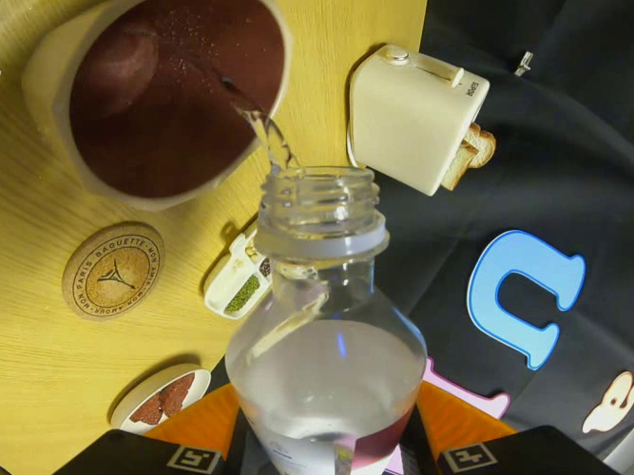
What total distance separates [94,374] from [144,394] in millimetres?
65

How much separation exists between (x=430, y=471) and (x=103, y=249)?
0.219 meters

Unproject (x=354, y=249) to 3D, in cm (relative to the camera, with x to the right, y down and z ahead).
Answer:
(0.9, 0.3, 7.4)

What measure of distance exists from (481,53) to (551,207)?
55.6 cm

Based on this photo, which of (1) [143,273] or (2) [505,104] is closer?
(1) [143,273]

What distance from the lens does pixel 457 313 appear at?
0.571m

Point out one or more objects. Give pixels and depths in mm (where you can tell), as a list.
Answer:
- small plate (161,397)
- round cork coaster (113,271): 190 mm
- clear plastic bottle (326,367)
- cream toy toaster (416,120): 320 mm
- small white container (239,279): 341 mm
- cream cup (164,91)

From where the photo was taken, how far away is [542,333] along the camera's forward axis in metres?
0.531

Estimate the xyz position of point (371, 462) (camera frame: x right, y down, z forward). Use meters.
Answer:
(0.018, 0.093, 0.083)

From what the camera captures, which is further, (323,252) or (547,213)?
(547,213)

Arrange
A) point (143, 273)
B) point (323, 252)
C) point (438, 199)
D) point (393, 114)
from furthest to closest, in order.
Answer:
point (438, 199) > point (393, 114) > point (143, 273) > point (323, 252)

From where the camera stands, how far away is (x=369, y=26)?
295 mm

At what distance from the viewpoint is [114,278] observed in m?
0.194

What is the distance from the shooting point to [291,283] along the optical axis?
8.1 centimetres

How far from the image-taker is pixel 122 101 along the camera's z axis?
0.118 metres

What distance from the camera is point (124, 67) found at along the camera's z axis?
107mm

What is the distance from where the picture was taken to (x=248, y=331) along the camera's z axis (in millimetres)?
89

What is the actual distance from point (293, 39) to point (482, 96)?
0.719ft
